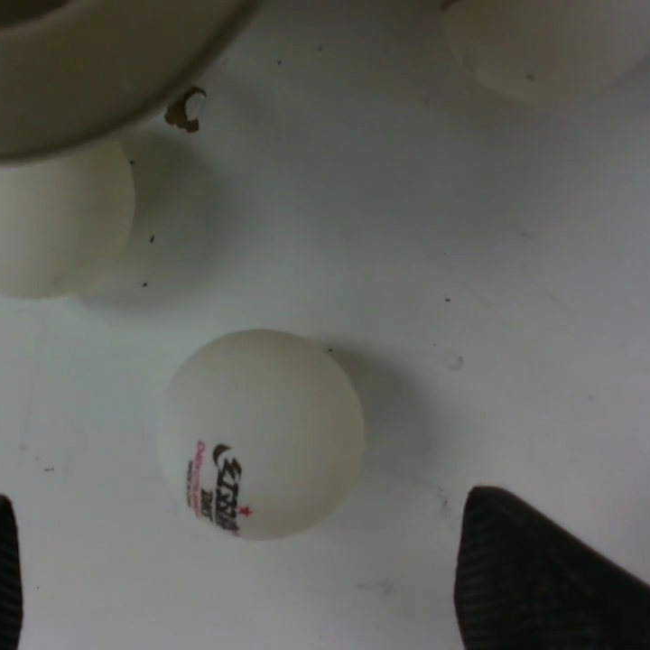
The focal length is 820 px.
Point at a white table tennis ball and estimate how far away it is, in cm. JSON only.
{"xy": [261, 416], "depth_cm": 14.1}
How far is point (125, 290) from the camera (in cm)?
18.2
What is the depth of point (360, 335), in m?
0.178
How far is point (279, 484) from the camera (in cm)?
14.2
